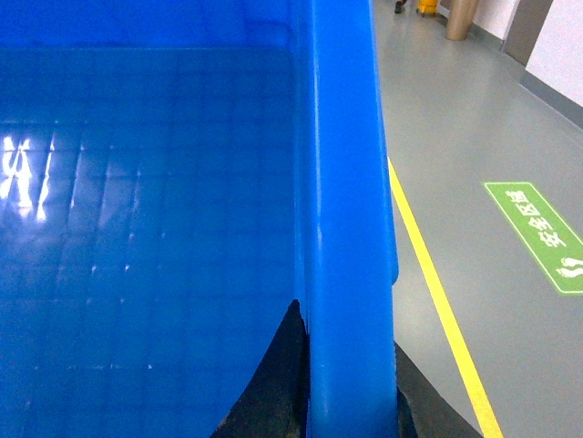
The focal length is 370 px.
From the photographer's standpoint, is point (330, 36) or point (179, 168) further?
point (179, 168)

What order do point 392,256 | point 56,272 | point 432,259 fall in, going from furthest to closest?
point 432,259 → point 56,272 → point 392,256

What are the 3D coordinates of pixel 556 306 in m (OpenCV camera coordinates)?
(0.944, 0.294, 1.332)

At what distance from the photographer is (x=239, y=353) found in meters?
0.215

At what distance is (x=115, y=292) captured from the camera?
0.731ft

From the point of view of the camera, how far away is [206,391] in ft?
0.687

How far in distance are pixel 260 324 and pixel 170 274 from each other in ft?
0.210

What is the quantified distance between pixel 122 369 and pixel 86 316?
0.129 ft

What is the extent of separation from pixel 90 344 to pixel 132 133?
5.54 inches

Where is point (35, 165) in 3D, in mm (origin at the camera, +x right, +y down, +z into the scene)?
(-180, -41, 246)

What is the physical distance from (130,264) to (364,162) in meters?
0.197

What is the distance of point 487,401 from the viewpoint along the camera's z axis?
1081mm

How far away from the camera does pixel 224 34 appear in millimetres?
252

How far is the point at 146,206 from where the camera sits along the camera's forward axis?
9.41 inches

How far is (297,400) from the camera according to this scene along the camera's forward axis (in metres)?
0.064

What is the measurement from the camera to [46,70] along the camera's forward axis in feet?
0.856

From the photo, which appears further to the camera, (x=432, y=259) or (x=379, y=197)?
(x=432, y=259)

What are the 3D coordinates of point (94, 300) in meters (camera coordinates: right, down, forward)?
(-0.126, 0.046, 0.221)

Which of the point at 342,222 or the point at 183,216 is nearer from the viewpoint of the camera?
the point at 342,222

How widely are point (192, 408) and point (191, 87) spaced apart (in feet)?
0.692

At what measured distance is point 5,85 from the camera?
0.857ft

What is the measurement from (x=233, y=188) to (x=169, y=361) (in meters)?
0.114

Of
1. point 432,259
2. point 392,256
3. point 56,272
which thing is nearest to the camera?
point 392,256
